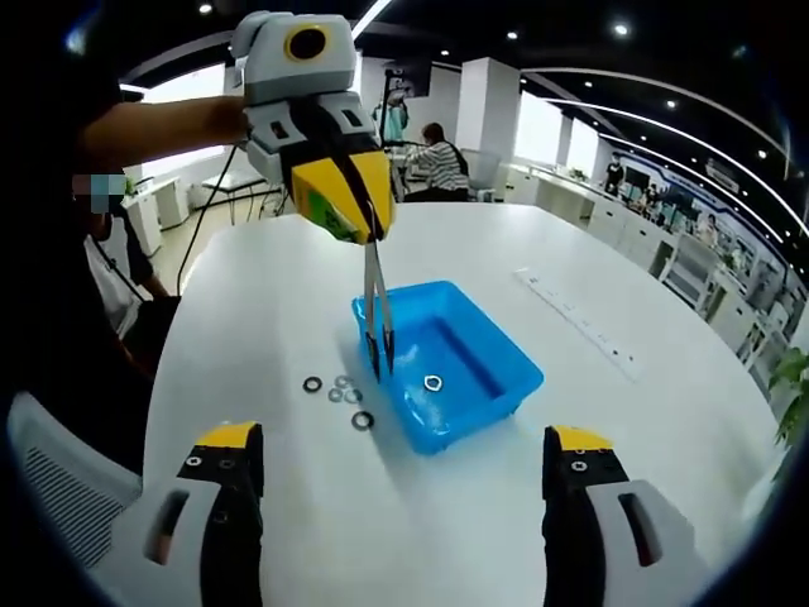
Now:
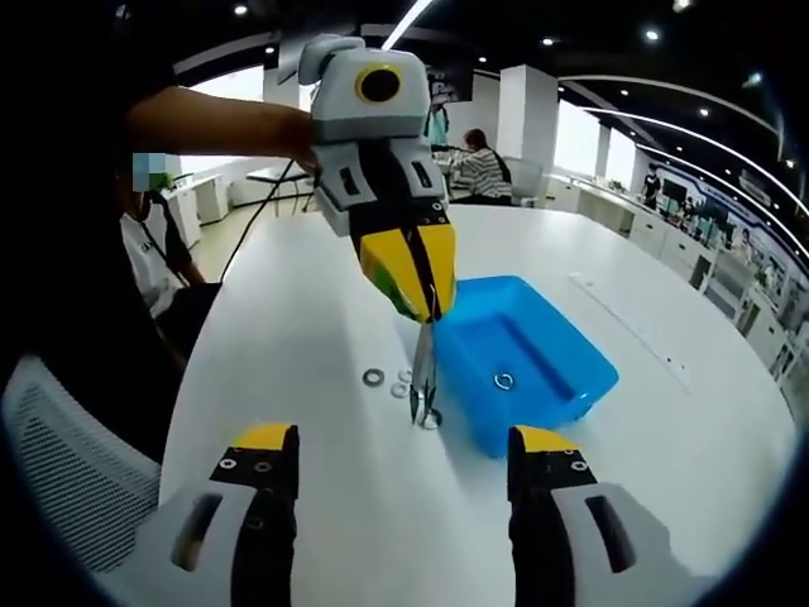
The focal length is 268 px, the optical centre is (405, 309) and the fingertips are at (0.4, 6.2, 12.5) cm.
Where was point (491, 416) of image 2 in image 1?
[419, 416]
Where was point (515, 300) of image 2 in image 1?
[447, 304]
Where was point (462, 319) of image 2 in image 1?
[397, 324]
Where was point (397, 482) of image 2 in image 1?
[336, 480]
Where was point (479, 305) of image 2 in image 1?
[413, 310]
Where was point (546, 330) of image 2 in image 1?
[476, 333]
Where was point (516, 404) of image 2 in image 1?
[443, 404]
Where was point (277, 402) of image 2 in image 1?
[234, 410]
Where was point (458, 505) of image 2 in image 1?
[393, 505]
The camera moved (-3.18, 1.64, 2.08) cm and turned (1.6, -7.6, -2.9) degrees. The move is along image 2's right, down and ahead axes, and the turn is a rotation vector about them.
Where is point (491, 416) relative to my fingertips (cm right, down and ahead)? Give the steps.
In image 1: (419, 416)
Lens distortion: too large to triangulate
Depth: about 16.1 cm
Right of the camera: about 5.7 cm
Down from the camera: about 7.1 cm
From the fingertips = (right, down, depth) - fingertips = (5.7, 7.1, 16.1) - (0.4, 6.2, 12.5) = (5.3, 0.9, 3.6) cm
Between the fingers? no
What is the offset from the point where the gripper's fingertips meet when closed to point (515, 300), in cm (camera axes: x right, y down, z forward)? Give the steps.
In image 1: (447, 304)
Lens distortion: too large to triangulate
Depth: about 28.7 cm
Right of the camera: about 12.5 cm
Down from the camera: about -1.0 cm
From the fingertips = (right, down, depth) - fingertips = (12.5, -1.0, 28.7) - (0.4, 6.2, 12.5) = (12.1, -7.2, 16.2) cm
Between the fingers? no
